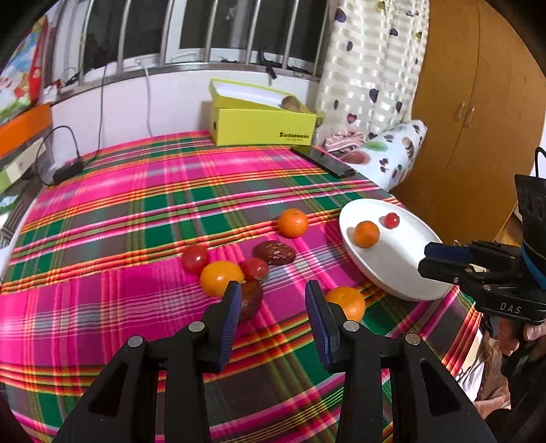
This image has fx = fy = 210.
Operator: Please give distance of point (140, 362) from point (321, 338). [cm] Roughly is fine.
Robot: 7
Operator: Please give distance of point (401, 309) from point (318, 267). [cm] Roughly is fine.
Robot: 11
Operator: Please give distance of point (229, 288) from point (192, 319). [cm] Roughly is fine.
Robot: 9
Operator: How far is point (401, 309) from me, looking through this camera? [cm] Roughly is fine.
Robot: 20
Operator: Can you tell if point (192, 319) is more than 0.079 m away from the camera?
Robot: yes
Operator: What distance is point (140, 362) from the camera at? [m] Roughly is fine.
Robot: 0.05
